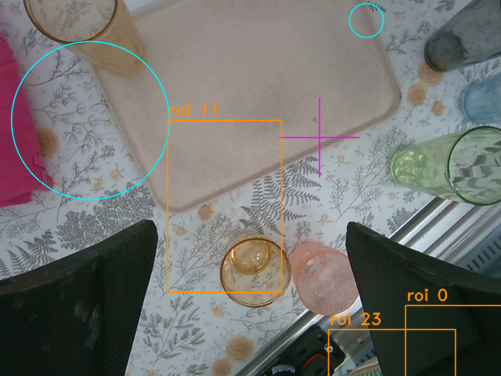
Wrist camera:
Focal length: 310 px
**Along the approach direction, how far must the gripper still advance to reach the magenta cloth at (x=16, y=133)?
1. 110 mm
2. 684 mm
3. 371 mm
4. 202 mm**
4

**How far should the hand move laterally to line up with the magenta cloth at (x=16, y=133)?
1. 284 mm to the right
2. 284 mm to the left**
2

